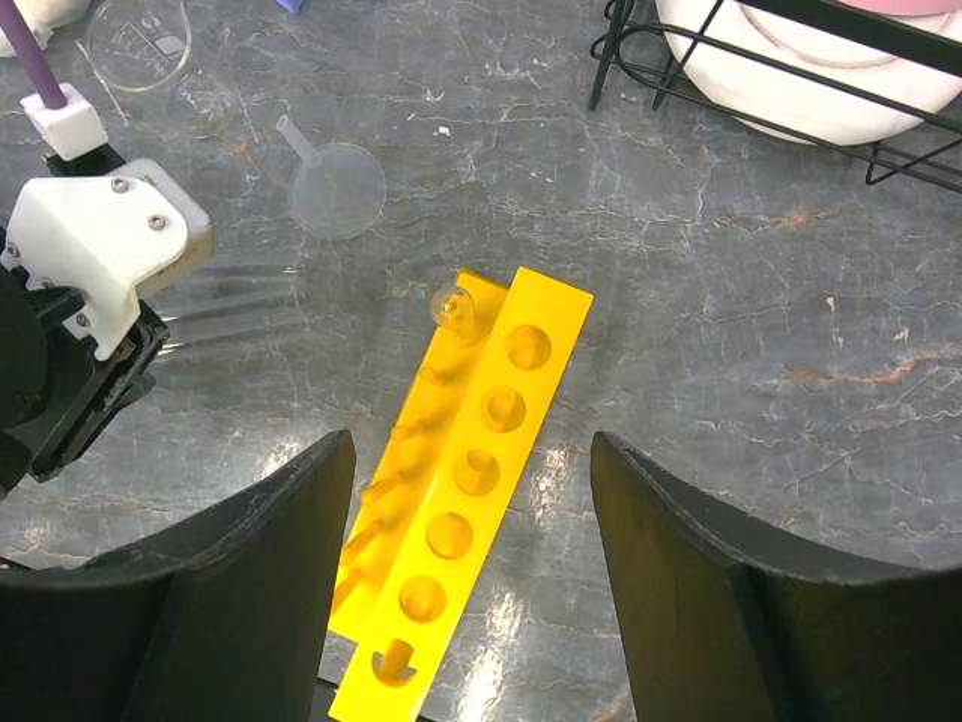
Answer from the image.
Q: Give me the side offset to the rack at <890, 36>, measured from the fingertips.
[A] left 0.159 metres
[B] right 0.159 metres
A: B
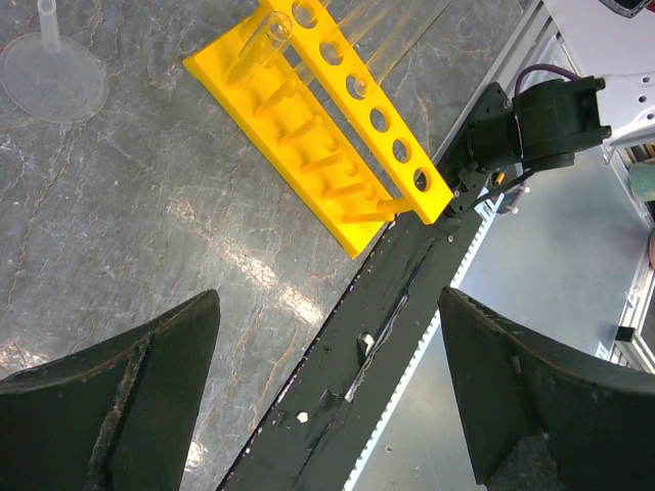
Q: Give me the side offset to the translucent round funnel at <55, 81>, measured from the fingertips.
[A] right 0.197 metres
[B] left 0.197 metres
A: B
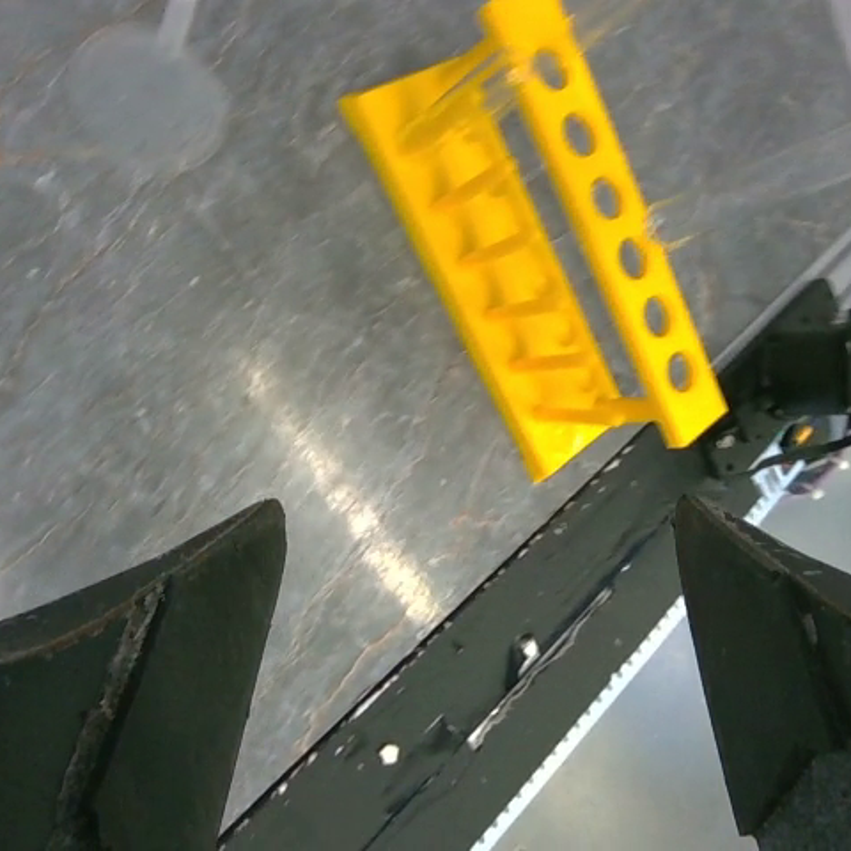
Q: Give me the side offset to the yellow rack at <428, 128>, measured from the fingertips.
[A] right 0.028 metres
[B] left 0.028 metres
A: B
